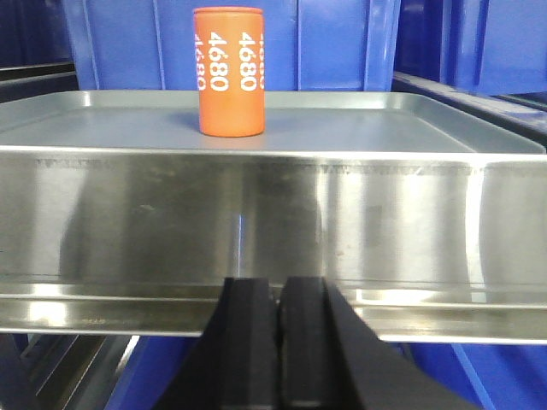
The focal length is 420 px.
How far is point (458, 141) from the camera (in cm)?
29.8
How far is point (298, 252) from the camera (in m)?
0.217
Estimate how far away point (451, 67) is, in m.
0.553
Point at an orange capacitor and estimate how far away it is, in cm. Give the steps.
Location: (228, 71)
Edges: (197, 72), (263, 72)
Span in pixels = 263 - 197 = 66 px
Physical span ~ 4.4 cm
Distance from the camera = focal length * physical span / span in pixels = 420 * 4.4 / 66 = 28.0 cm
